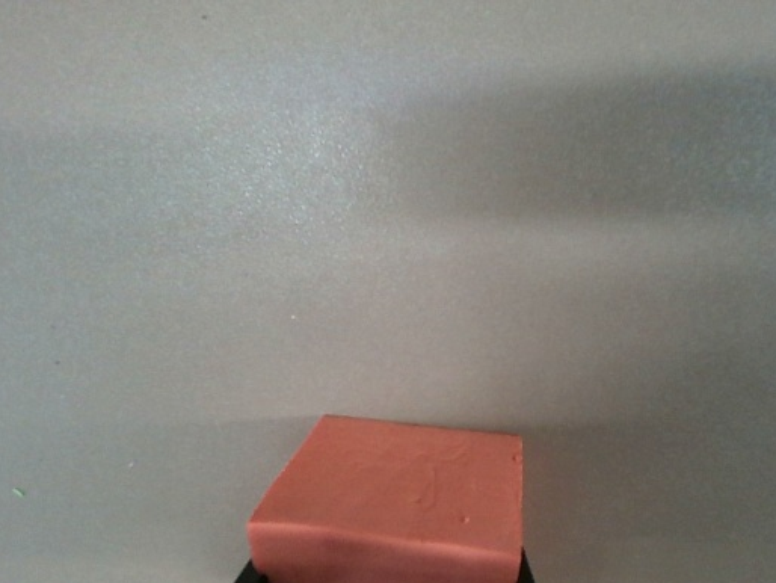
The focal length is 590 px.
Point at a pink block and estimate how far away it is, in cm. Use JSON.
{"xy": [387, 532], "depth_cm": 12.8}
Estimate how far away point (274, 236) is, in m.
0.168
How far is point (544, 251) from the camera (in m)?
0.161
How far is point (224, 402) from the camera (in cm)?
18.8
